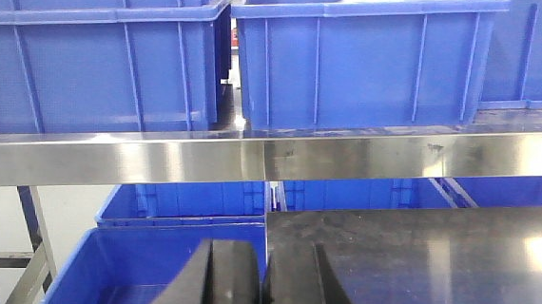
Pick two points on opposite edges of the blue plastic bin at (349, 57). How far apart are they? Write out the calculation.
Physical span ≈ 32.1 cm
Endpoints: (240, 60), (486, 55)
Span in the image = √((486 − 240)² + (60 − 55)²) = 246 px
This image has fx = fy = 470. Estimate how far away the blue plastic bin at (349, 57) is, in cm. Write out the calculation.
Distance from the camera = focal length × physical span ÷ span in the image = 470 × 32.1 ÷ 246 = 61.3 cm
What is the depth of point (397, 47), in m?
0.613
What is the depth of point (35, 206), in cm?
137.0
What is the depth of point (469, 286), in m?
0.472
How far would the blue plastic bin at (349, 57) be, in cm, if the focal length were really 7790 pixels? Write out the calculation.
Distance from the camera = focal length × physical span ÷ span in the image = 7790 × 32.1 ÷ 246 = 1016.5 cm
